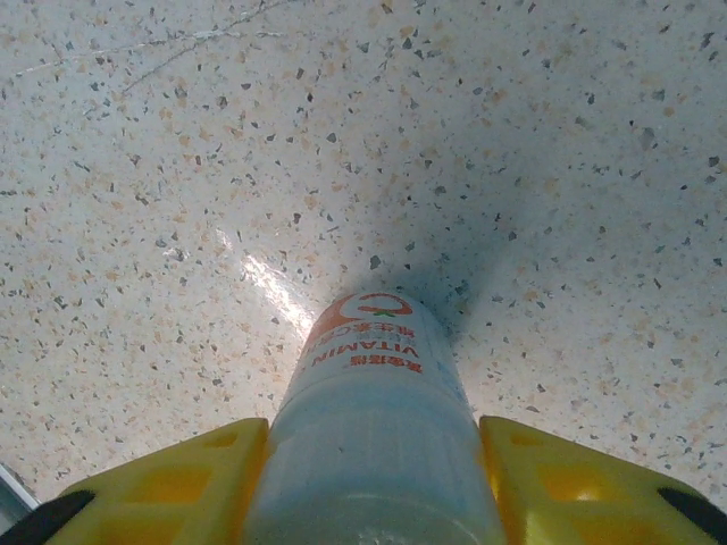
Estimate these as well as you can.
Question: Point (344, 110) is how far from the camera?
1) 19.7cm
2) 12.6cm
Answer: 2) 12.6cm

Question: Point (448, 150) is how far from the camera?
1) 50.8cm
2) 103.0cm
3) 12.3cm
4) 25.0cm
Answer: 3) 12.3cm

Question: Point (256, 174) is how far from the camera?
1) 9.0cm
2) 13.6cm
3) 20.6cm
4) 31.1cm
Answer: 2) 13.6cm

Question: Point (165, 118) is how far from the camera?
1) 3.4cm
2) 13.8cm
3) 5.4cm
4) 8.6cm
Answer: 2) 13.8cm

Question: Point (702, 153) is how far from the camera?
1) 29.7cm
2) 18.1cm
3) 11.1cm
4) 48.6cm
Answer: 3) 11.1cm

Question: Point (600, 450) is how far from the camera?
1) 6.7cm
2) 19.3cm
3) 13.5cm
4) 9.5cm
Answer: 3) 13.5cm

